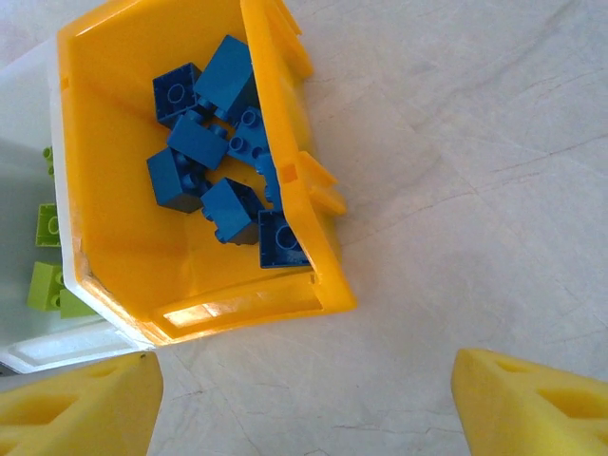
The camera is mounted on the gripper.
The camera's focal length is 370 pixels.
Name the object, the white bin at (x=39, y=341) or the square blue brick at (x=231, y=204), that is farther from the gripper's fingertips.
The white bin.
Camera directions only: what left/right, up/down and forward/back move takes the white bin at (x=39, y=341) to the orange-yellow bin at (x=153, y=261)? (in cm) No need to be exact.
Right: 8 cm, up: 5 cm, back: 1 cm.
